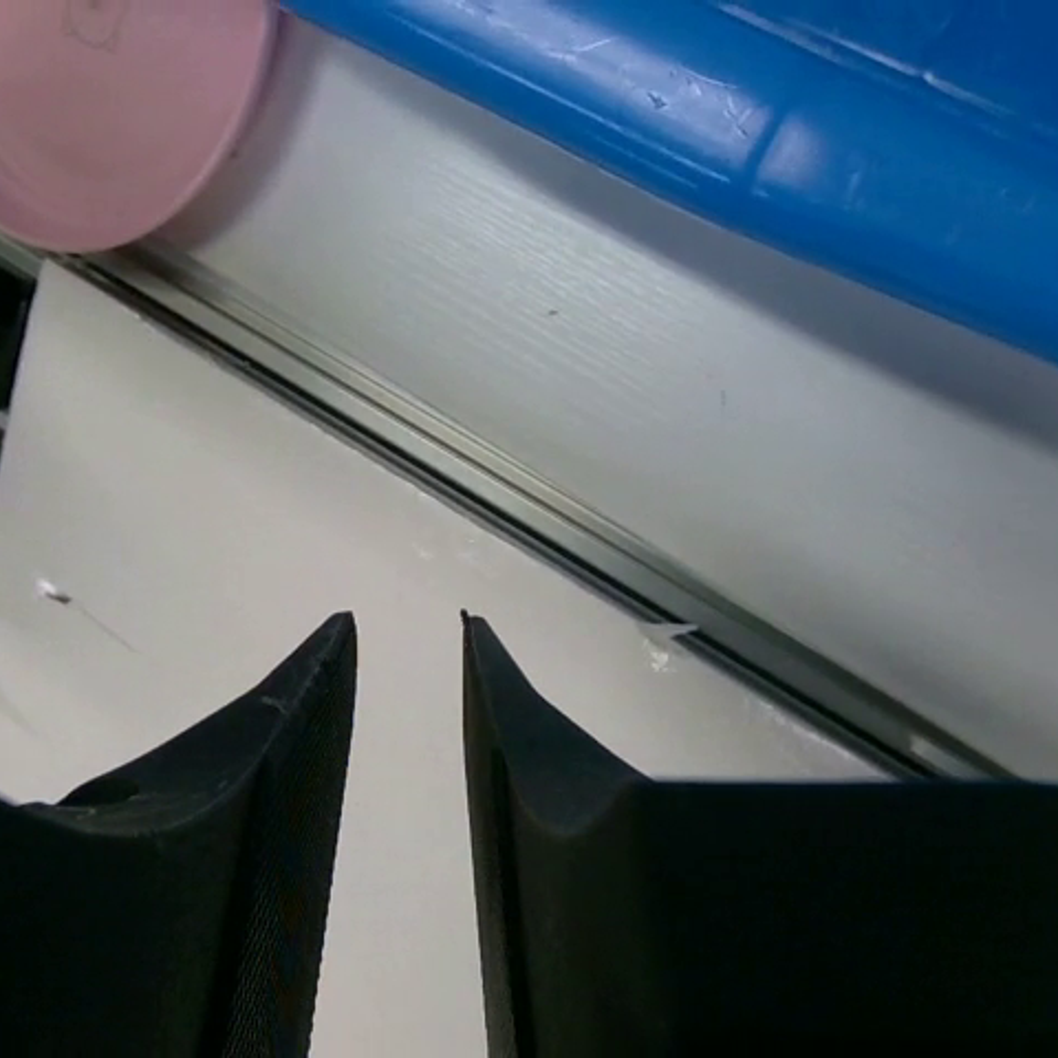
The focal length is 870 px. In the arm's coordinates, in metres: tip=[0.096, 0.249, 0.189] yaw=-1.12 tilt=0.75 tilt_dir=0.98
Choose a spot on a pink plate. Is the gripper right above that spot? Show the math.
Pink plate: at (76, 120)
Spot straight below the gripper: (638, 469)
Offset right in the picture ≈ -0.237 m
Offset up in the picture ≈ 0.132 m
Picture right, in the arm's axes = (cos(yaw), sin(yaw)) = (cos(-1.12), sin(-1.12)) = (0.436, -0.900)
Picture up, in the arm's axes = (-sin(yaw), cos(yaw)) = (0.900, 0.436)
Move = offset right × picture right + offset up × picture up = -0.237 × (0.436, -0.900) + 0.132 × (0.900, 0.436) = (0.015, 0.271) m
New position = tip + move = (0.096, 0.249) + (0.015, 0.271) = (0.111, 0.520) m
Length of the move = √(0.015² + 0.271²) = 0.271 m
Lined up (within 0.02 m)? 0.271 ≥ 0.02, so no
